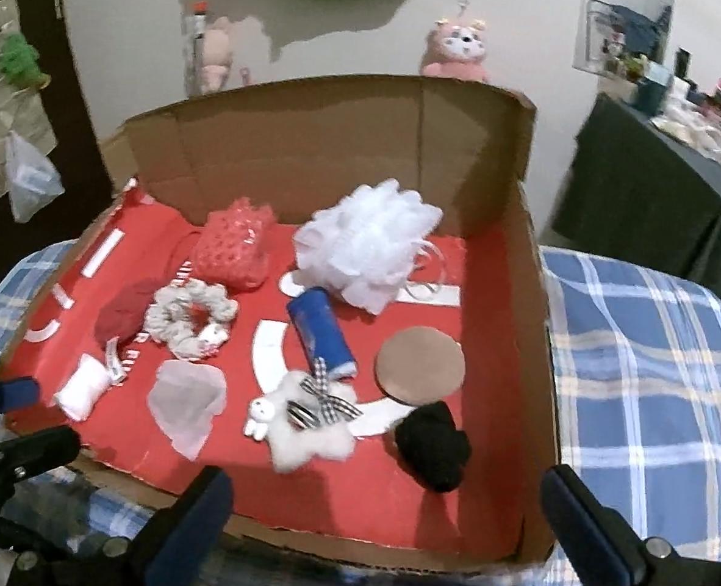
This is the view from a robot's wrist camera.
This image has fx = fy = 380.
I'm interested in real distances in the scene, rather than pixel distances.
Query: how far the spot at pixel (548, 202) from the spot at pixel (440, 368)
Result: about 118.3 centimeters
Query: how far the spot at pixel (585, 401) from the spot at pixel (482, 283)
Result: about 11.1 centimeters
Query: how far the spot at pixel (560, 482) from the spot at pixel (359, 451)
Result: about 12.5 centimeters
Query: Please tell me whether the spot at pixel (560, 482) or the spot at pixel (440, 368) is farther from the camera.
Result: the spot at pixel (440, 368)
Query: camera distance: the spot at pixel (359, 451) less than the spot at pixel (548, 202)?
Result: yes
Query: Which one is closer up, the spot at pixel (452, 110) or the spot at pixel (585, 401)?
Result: the spot at pixel (585, 401)
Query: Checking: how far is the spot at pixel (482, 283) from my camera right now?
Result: about 26.3 centimeters
